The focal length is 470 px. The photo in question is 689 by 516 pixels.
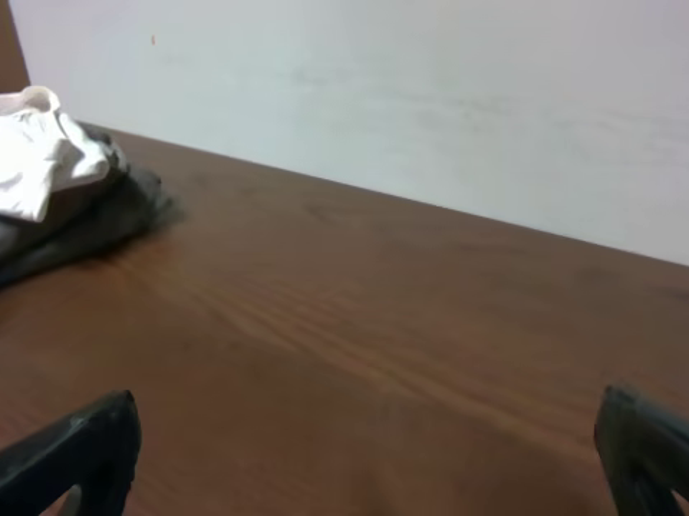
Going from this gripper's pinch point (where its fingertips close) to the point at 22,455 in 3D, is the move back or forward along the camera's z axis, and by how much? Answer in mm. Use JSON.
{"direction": "back", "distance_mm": 26}

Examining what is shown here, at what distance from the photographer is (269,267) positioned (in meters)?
0.476

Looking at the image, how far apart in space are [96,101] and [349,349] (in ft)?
2.528

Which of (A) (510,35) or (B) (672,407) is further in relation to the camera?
(A) (510,35)

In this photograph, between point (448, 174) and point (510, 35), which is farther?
point (448, 174)

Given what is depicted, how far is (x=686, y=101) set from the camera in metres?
0.460

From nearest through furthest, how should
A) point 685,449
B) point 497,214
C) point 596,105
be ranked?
point 685,449, point 596,105, point 497,214

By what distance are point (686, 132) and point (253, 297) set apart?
476 millimetres

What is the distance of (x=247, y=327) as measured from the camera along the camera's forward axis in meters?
0.392

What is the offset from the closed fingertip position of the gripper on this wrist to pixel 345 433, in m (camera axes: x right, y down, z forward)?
(-0.003, 0.079, 0.207)

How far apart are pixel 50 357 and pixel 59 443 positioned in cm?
33.0

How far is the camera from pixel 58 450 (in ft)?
0.240

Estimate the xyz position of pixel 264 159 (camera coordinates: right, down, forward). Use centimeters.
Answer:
(-12.6, -15.7, 74.6)

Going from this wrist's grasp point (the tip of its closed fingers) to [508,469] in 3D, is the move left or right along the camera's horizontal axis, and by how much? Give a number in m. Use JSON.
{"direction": "right", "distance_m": 0.098}

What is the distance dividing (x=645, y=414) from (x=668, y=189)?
532 millimetres

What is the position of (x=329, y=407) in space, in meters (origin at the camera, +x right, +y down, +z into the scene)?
(-0.010, 0.103, 0.320)

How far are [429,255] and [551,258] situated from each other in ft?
0.464

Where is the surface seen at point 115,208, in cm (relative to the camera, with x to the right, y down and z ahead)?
(-23.5, -5.1, 48.8)

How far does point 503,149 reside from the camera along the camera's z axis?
1.856ft

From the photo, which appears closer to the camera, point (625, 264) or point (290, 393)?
point (290, 393)

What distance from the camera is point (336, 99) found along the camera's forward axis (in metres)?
0.642

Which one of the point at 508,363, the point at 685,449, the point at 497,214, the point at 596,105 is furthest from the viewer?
the point at 497,214

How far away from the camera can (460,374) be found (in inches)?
13.87

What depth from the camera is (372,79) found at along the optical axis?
1.992 ft

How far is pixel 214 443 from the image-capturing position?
291mm

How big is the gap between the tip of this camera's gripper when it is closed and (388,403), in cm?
24.2

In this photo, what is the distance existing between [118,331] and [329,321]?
0.558ft
